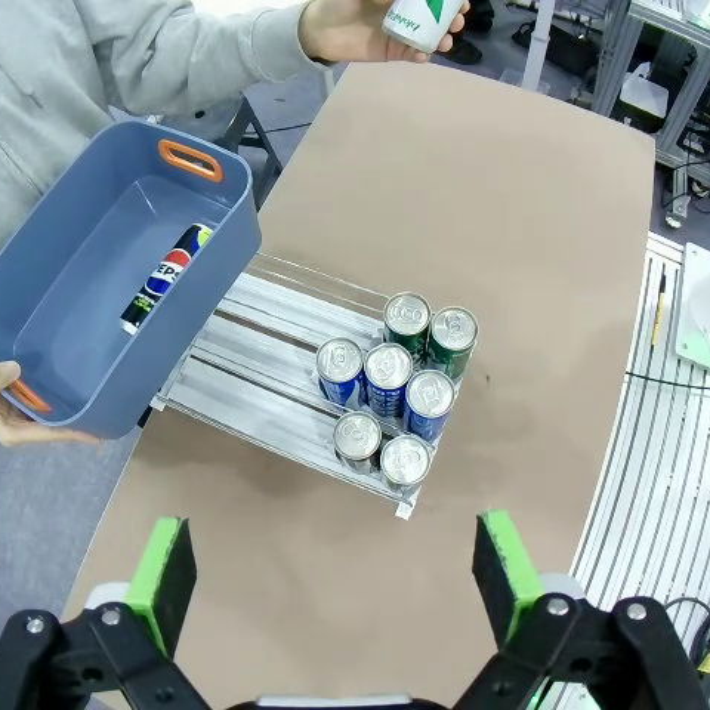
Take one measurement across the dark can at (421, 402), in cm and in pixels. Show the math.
True size ~ 4.8 cm
Edge pixels: (406, 396), (449, 413)
Size in the image = sqrt((449 - 406)**2 + (413 - 396)**2) = 46 px
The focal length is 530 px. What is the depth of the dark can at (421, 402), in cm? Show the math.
Distance from the camera = focal length * true size / size in the image = 530 * 4.8 / 46 = 55.3 cm
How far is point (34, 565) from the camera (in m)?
1.495
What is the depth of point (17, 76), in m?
0.441
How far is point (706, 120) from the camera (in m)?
1.541
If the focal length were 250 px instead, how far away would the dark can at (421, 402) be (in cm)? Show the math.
Distance from the camera = focal length * true size / size in the image = 250 * 4.8 / 46 = 26.1 cm
